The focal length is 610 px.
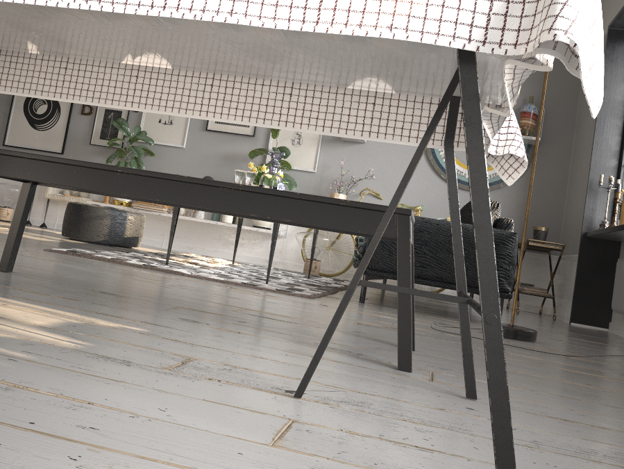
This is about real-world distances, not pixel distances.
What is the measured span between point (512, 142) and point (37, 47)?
1.36 m

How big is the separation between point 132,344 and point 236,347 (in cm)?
30

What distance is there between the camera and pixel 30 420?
2.90 feet

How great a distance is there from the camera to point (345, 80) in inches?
62.2

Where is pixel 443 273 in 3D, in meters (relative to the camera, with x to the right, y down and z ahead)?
(0.79, 0.23, 3.72)

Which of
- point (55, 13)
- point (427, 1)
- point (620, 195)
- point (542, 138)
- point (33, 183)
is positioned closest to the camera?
point (427, 1)

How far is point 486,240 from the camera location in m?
0.84

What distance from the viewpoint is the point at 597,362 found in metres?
2.77

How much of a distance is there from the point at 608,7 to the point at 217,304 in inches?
193

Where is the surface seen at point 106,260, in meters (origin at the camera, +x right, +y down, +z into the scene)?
(-1.27, 0.16, 3.81)

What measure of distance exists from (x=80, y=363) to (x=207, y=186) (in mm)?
807

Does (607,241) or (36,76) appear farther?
(607,241)

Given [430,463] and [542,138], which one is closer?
[430,463]

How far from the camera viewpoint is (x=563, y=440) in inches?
50.1

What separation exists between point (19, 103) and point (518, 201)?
590 centimetres

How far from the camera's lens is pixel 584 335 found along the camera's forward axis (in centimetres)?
427

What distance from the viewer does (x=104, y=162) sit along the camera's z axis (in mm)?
7153

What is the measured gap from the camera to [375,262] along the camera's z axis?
3.83m

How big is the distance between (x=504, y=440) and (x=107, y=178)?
1.55 metres

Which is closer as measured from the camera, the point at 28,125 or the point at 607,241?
the point at 607,241

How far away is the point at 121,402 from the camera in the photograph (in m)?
1.03

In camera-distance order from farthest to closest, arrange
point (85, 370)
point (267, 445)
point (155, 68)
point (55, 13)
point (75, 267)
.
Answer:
point (75, 267) → point (155, 68) → point (55, 13) → point (85, 370) → point (267, 445)

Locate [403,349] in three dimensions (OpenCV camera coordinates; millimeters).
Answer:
(258, 323, 1752)
